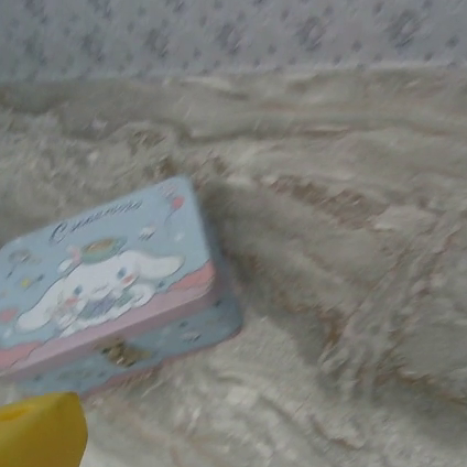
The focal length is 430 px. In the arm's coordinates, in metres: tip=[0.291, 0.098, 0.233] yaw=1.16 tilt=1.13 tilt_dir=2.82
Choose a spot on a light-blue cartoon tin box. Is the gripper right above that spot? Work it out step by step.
Light-blue cartoon tin box: pixel (116, 290)
Spot straight below the gripper: below the picture
Offset right in the picture ≈ -0.159 m
Offset up in the picture ≈ 0.141 m
Picture right, in the arm's axes = (cos(yaw), sin(yaw)) = (cos(1.16), sin(1.16)) = (0.399, 0.917)
Picture up, in the arm's axes = (-sin(yaw), cos(yaw)) = (-0.917, 0.399)
Move = offset right × picture right + offset up × picture up = -0.159 × (0.399, 0.917) + 0.141 × (-0.917, 0.399) = (-0.193, -0.090) m
Target = tip + move = (0.291, 0.098) + (-0.193, -0.090) = (0.098, 0.008) m
Length of the move = √((-0.193)² + (-0.090)²) = 0.213 m
Lined up (within 0.02 m)? 0.213 ≥ 0.02, so no
